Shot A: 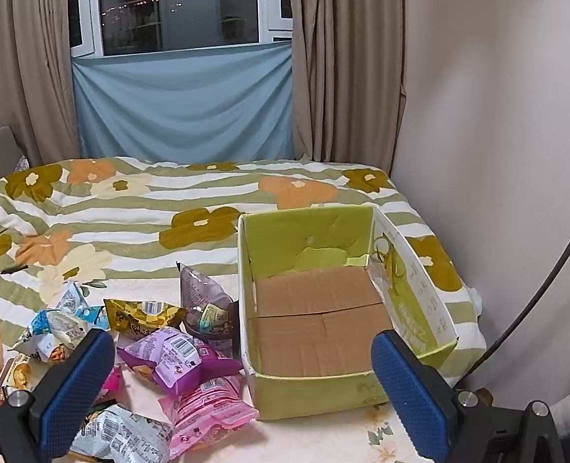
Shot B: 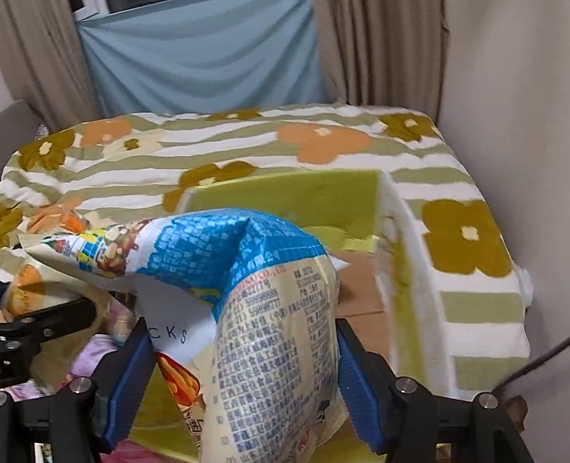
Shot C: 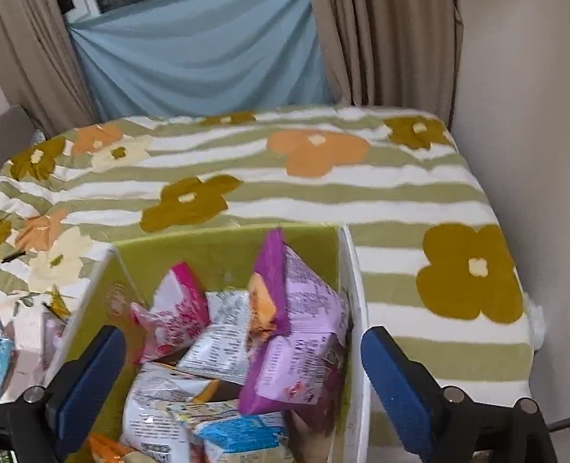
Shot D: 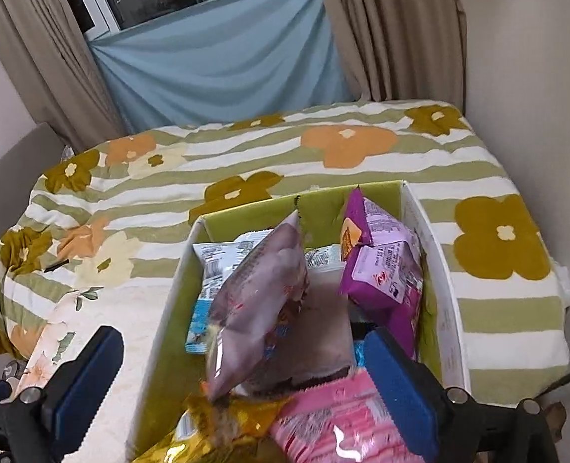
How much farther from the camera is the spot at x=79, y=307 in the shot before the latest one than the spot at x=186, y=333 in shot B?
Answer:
14.4 cm
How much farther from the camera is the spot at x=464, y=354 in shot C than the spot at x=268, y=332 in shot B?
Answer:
36.8 cm
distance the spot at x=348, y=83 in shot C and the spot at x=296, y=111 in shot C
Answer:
approx. 25.8 cm
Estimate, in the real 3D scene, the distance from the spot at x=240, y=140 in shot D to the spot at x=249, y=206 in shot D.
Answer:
approx. 80.1 cm
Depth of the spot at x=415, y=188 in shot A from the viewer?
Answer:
approx. 135.8 cm
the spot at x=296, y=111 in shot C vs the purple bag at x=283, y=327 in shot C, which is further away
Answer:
the spot at x=296, y=111 in shot C
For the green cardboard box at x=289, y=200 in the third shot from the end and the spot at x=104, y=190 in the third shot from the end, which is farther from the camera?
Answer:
the spot at x=104, y=190 in the third shot from the end
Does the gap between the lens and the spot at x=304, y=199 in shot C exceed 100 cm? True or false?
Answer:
false
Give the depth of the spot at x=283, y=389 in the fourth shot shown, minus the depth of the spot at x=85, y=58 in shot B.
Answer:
-98.0 cm
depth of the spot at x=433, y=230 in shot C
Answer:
approx. 63.0 cm
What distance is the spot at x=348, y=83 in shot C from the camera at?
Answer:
approx. 112.6 cm
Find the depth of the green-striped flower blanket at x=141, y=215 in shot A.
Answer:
approx. 101.3 cm
